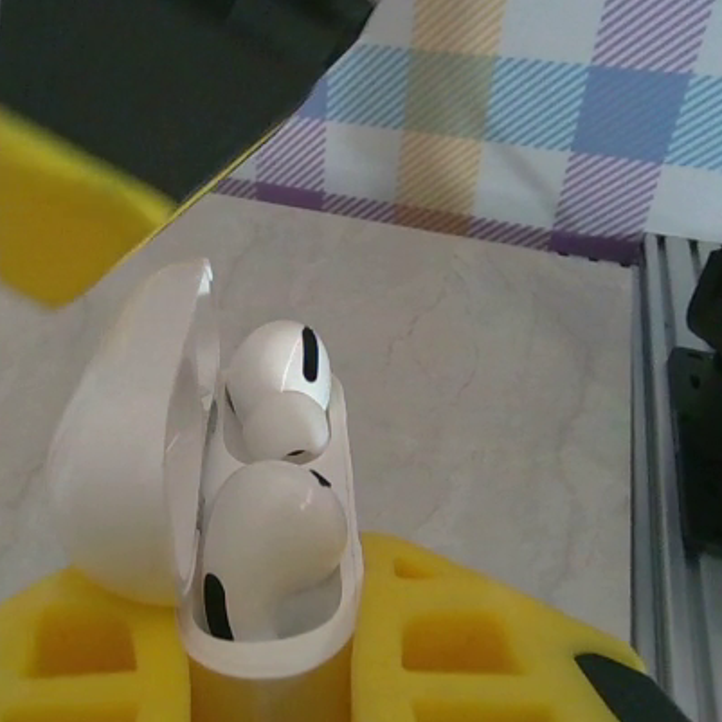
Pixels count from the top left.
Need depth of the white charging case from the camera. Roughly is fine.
about 0.06 m
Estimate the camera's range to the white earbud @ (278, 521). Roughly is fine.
about 0.07 m
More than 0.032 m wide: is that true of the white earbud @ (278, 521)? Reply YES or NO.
NO
